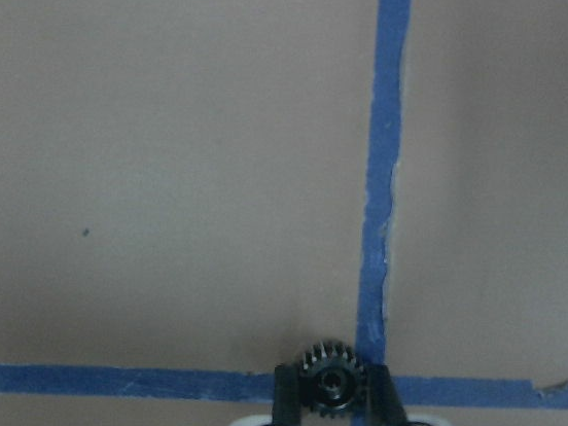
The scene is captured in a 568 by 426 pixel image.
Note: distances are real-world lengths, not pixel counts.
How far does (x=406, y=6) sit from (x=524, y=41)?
39 mm

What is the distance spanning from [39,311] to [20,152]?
5.1cm

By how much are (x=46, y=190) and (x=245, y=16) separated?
82 mm

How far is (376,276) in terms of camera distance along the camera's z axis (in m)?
0.154

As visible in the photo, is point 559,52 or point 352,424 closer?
point 352,424

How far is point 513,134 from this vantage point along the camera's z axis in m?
0.151

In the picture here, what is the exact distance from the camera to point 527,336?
156 millimetres

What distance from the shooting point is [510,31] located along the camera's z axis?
148mm

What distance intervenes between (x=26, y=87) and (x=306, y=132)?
0.286 ft

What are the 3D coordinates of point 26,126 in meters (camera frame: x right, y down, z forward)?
(-0.080, -0.027, 0.150)

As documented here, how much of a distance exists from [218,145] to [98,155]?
0.124 ft

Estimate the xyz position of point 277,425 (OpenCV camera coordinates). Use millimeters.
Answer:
(-2, 52, 116)

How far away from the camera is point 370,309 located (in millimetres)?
155

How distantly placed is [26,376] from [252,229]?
8.8 centimetres

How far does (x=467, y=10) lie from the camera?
14.8 cm

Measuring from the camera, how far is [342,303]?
155mm

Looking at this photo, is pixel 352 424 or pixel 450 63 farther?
pixel 450 63

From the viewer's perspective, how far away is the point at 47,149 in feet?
0.494

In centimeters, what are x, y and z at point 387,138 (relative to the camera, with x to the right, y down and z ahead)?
(3.3, -2.4, 15.1)

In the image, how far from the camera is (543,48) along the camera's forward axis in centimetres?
14.9
